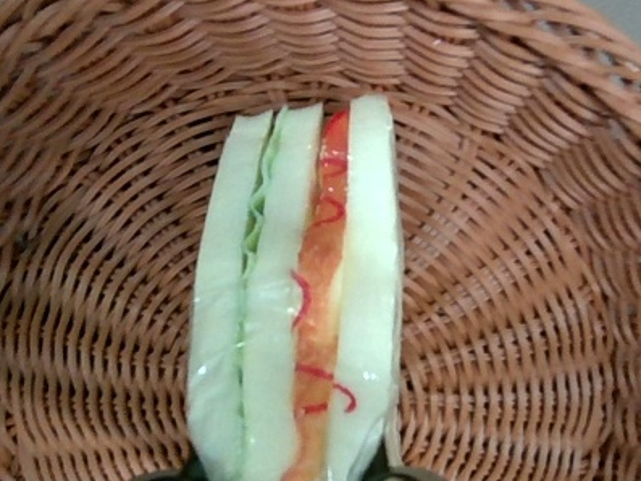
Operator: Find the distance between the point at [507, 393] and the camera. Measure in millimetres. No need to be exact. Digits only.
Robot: 213
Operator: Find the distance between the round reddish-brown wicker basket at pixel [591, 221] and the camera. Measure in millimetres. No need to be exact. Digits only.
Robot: 196
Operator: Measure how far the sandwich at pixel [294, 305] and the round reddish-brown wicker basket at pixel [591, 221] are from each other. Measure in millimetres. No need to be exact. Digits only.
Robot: 113
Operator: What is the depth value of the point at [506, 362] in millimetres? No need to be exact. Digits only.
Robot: 211
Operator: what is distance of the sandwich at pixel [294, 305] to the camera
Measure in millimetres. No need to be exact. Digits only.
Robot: 134
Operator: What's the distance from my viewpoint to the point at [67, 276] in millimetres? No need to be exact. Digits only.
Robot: 222
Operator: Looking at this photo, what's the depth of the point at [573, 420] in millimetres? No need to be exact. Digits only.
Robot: 217
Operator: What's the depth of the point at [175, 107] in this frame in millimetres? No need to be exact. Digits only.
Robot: 206
